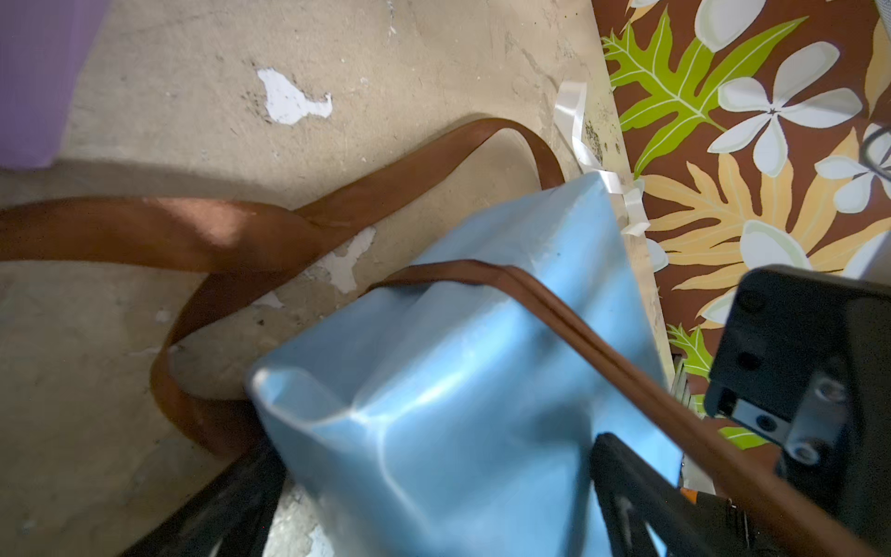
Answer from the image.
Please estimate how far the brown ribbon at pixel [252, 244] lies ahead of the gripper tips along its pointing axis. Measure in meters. 0.034 meters
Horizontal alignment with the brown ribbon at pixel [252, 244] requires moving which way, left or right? left
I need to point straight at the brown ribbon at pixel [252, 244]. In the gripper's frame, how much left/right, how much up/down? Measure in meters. 0.063 meters left, 0.050 meters up
